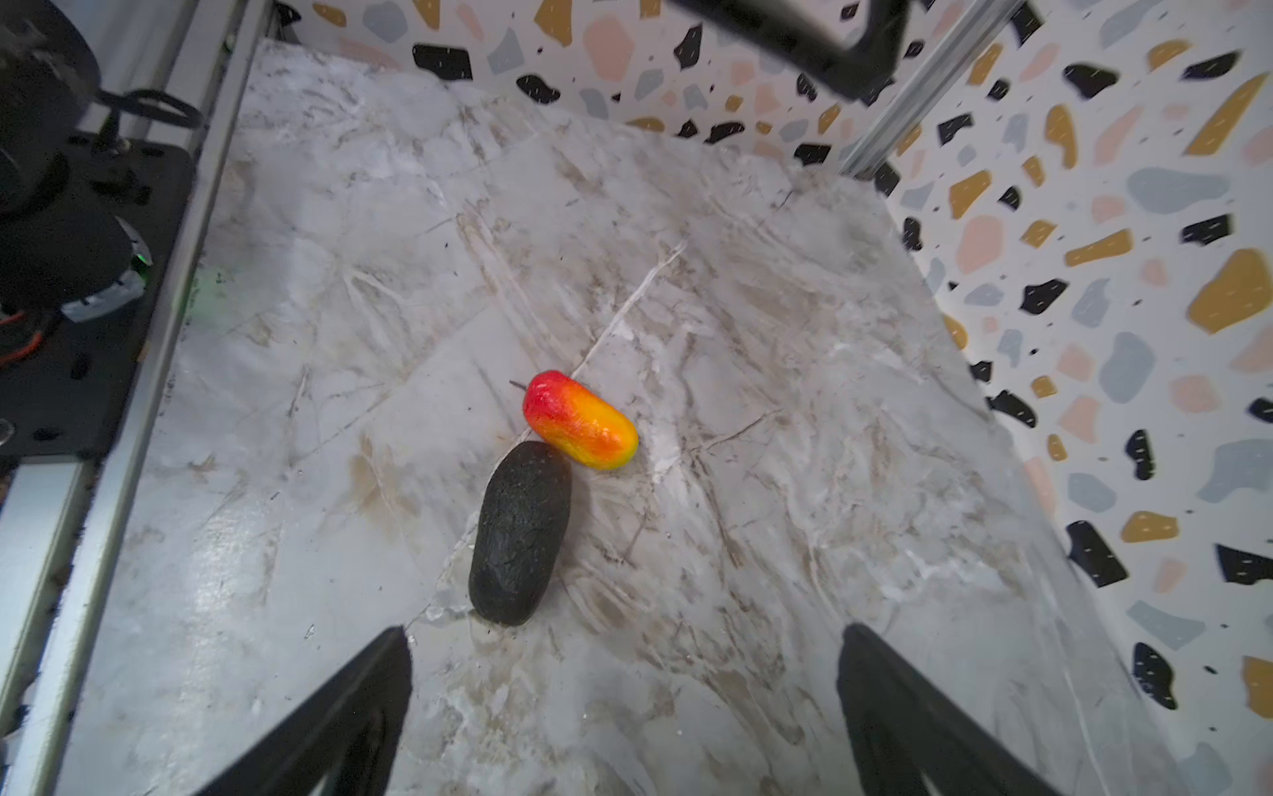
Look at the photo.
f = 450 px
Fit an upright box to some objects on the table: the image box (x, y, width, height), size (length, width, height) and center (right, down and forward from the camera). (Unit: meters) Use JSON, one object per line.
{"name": "dark green avocado", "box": [469, 441, 103, 185], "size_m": [0.082, 0.044, 0.047], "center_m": [-0.066, 0.071, 0.248]}

